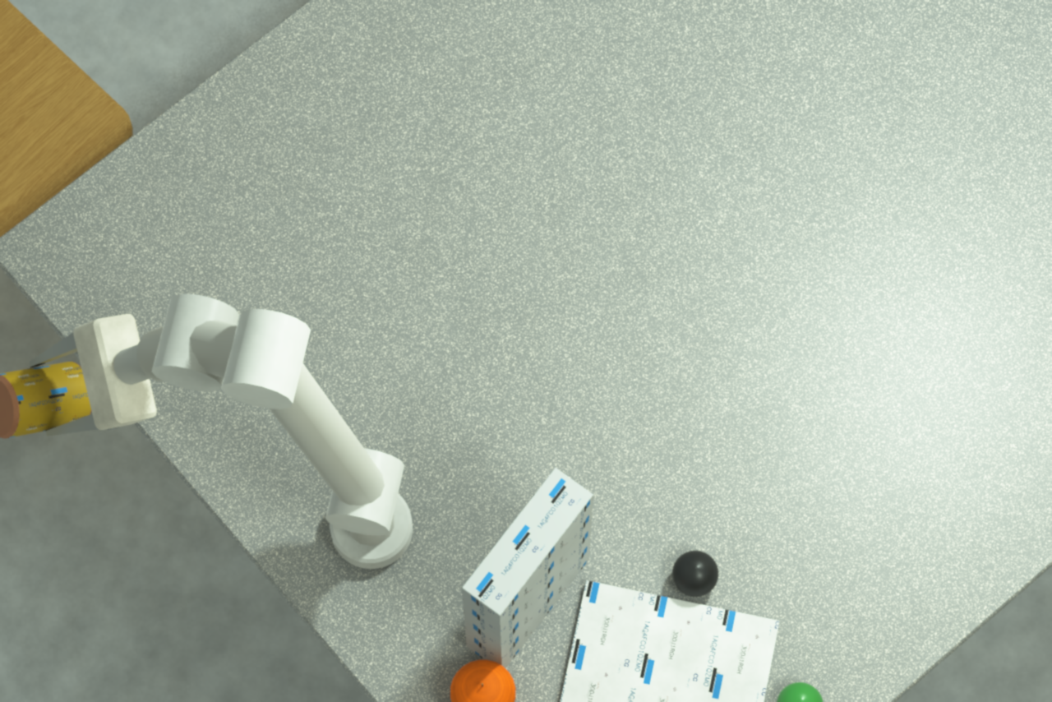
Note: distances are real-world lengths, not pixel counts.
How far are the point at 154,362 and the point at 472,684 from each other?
0.630 metres

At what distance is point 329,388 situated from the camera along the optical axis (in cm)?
391.0

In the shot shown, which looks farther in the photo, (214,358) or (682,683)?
(682,683)

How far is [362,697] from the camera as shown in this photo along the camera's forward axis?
473.9cm

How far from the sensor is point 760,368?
12.853 ft

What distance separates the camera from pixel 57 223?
398.1cm

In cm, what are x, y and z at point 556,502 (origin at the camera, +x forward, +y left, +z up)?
(356.4, -3.5, -17.2)

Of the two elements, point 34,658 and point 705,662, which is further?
point 34,658

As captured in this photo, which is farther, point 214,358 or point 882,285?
point 882,285

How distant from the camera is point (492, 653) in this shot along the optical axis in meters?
3.728

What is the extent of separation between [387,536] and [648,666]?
13.90 inches

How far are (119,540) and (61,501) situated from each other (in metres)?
0.111

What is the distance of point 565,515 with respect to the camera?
140.14 inches

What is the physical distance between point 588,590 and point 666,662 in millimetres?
130

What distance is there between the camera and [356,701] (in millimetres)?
4737

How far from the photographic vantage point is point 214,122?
402.6cm

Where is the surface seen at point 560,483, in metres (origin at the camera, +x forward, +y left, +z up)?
(3.572, -0.039, -0.151)
